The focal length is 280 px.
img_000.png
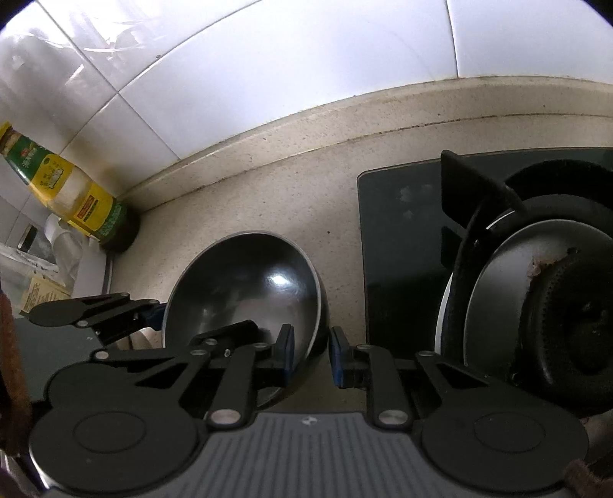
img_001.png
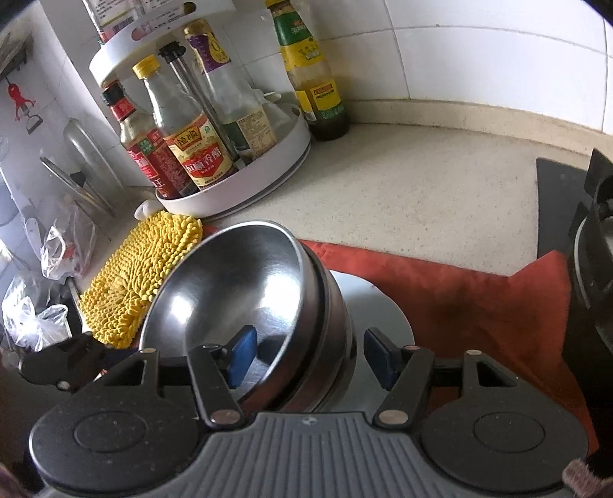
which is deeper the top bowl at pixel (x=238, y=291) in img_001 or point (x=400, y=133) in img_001 point (x=400, y=133) in img_001
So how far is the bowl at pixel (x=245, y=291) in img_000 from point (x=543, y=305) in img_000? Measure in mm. roughly 172 millimeters
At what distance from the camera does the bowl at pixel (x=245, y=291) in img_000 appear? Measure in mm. roughly 170 millimeters
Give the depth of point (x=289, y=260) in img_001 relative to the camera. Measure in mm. roughly 155 millimeters
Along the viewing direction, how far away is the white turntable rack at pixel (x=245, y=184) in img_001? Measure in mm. roughly 368 millimeters
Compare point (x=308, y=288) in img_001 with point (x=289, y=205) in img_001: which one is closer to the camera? point (x=308, y=288) in img_001
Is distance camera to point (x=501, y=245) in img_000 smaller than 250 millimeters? yes
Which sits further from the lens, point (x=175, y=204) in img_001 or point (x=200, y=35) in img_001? point (x=175, y=204) in img_001
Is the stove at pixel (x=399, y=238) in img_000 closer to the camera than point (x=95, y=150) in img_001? yes
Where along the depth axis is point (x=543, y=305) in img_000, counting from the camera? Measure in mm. roughly 111 millimeters
